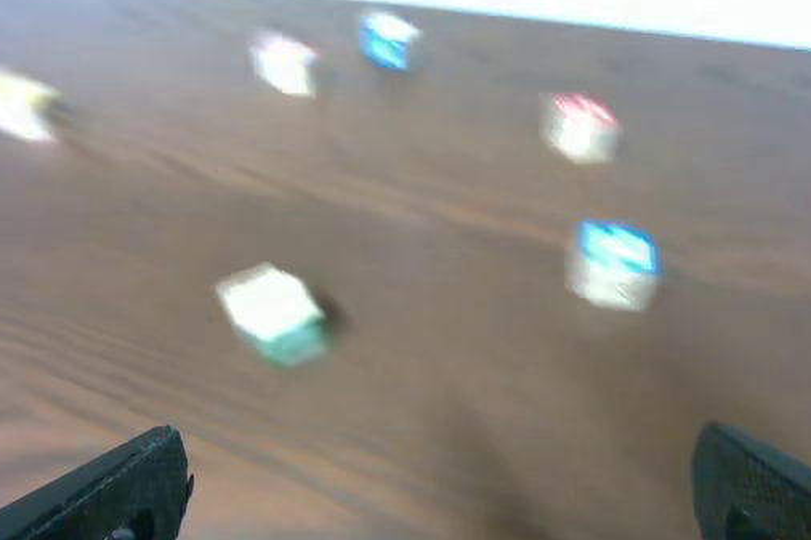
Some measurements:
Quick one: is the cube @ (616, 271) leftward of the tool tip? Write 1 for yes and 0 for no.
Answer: 0
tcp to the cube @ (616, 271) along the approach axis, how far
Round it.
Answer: 17 centimeters.
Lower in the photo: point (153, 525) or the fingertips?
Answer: Point (153, 525).
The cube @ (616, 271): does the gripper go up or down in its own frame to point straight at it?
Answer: Down.
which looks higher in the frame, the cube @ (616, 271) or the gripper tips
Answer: The cube @ (616, 271).
